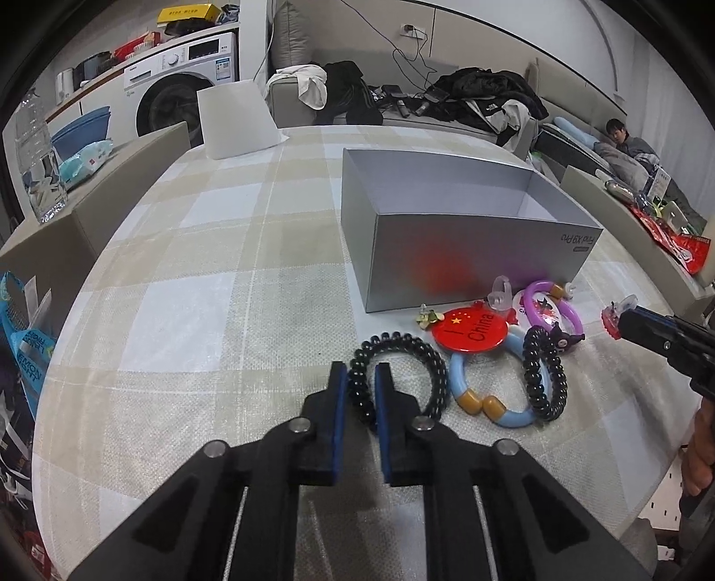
Give an estimate of the distance between the red round badge located at (x=468, y=331) and the white folded sheet located at (x=237, y=120).
Estimated: 0.400 m.
Give an estimate of the distance between the spot at pixel (x=237, y=419) and the open grey box located at (x=468, y=250).
Estimated: 0.141 m.
Give an estimate of the distance between the spot at pixel (x=160, y=317) and the spot at pixel (x=401, y=473).
Estimated: 0.163 m.
Give an estimate of the distance between the spot at pixel (x=194, y=137) and the spot at pixel (x=166, y=448).
Estimated: 1.363 m.
Give an estimate of the distance between the spot at pixel (x=373, y=290) and the spot at pixel (x=535, y=154).
Estimated: 2.157 m.
How far off is the white folded sheet located at (x=237, y=120) from whoever took this picture?
Maybe 0.303 m.
From where the camera sits, does the spot at pixel (x=166, y=448) lie nearer than the spot at pixel (x=160, y=317)? Yes or no?
Yes
Does the red round badge located at (x=468, y=331) appear deeper in the image than the spot at pixel (x=194, y=137)? Yes or no?
No
